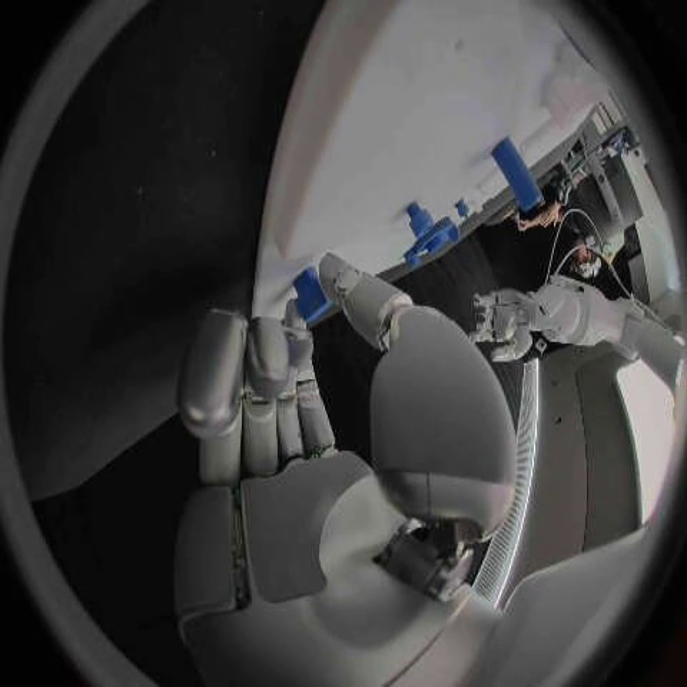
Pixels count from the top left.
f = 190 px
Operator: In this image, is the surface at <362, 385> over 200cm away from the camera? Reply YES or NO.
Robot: NO
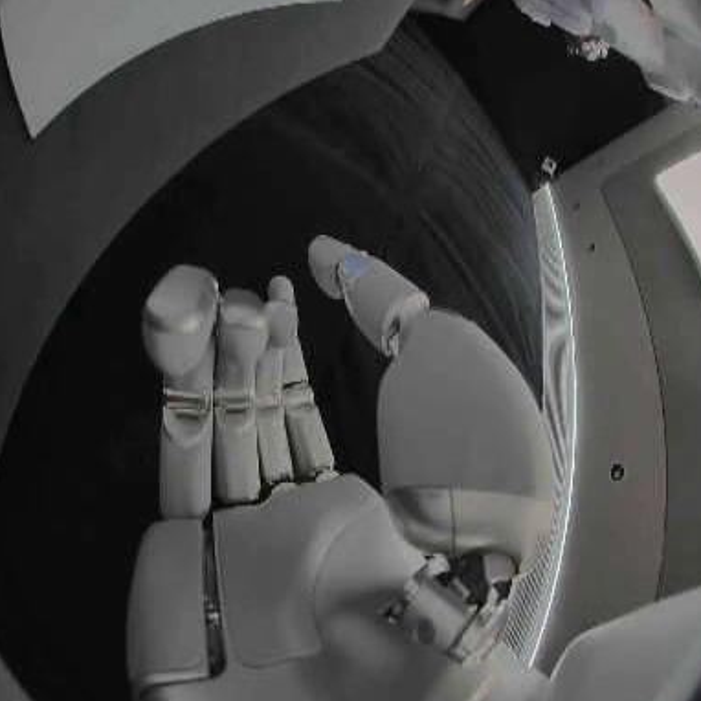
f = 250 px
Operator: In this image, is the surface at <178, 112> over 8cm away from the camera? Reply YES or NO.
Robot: YES
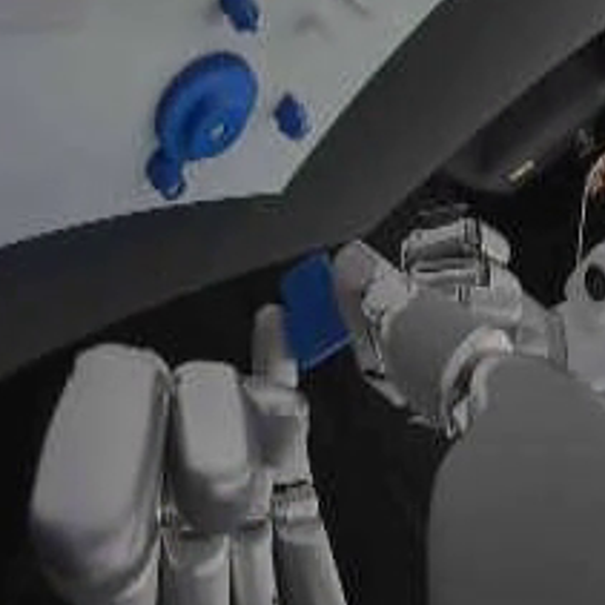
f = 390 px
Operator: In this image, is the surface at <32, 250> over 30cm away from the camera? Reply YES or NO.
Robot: NO
